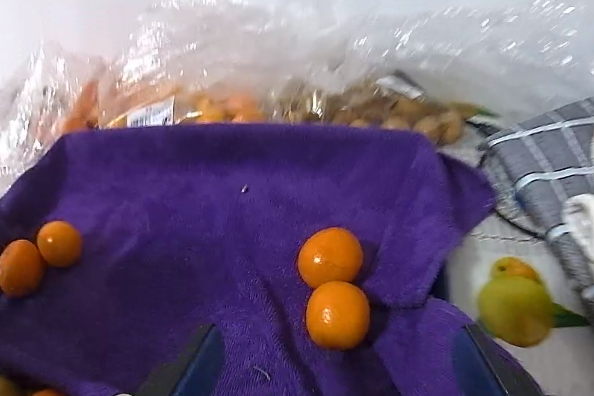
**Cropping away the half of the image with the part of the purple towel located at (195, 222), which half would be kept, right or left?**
right

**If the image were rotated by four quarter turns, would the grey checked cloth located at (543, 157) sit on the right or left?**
right

